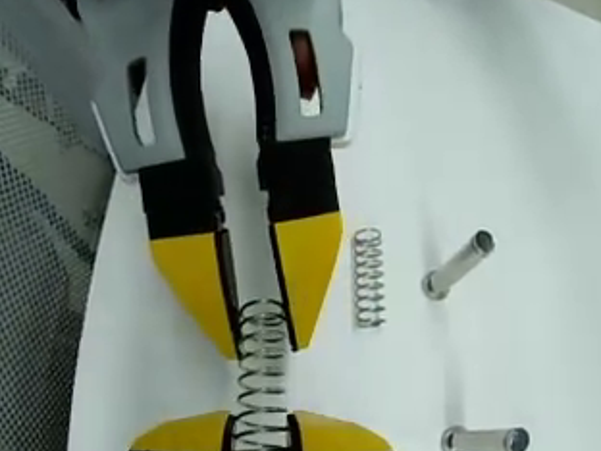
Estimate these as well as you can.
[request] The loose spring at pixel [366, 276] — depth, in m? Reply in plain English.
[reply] Close to 0.218 metres.
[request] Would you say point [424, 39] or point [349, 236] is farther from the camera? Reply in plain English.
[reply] My answer is point [424, 39].
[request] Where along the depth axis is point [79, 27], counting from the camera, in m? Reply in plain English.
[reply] 0.209 metres from the camera.
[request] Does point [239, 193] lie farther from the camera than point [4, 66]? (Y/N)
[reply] Y
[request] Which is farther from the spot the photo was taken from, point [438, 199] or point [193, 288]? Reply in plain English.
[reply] Point [438, 199] is the farther one.
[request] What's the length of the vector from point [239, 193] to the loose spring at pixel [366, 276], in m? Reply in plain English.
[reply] Roughly 0.087 metres.
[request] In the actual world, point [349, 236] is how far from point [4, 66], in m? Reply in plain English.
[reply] 0.214 metres
